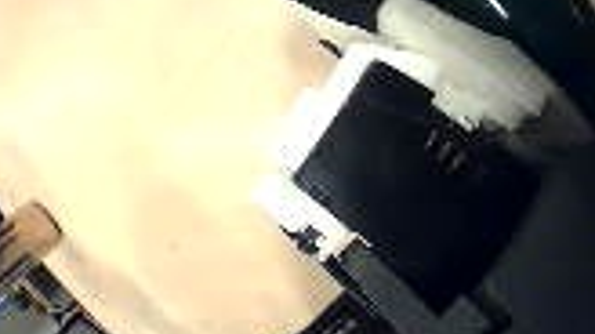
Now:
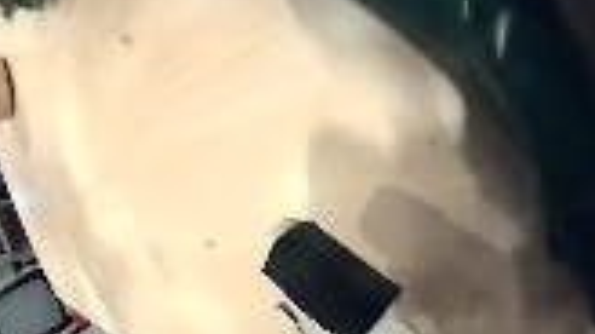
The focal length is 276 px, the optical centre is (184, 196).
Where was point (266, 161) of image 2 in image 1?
[262, 302]
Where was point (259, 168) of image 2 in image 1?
[259, 303]
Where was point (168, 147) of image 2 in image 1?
[212, 290]
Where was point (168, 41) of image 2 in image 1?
[202, 255]
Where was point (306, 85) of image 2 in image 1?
[272, 284]
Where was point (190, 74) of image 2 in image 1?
[218, 270]
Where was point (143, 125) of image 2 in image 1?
[194, 280]
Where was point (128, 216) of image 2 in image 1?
[191, 310]
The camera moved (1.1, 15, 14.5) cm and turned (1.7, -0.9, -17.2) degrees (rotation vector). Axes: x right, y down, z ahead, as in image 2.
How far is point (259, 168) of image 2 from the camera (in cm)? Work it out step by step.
Same point in image 1: (259, 303)
Lens distortion: too large to triangulate
Depth by eye: about 12.1 cm
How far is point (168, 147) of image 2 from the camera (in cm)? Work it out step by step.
Same point in image 1: (212, 290)
Lens distortion: small
Without the rotation = (212, 290) rotated by (-1.7, 0.9, 17.2) degrees = (186, 304)
Shift in y = 304 - 147 = 157 px
Pixels from centre = 304 - 196 = 108 px
Depth = (focal length * move down - pixels from centre * move ahead) / shift = (276 * 15 - 108 * 14.5) / 157 = (4140 - 1566) / 157 = 2574 / 157 = 16.4 cm
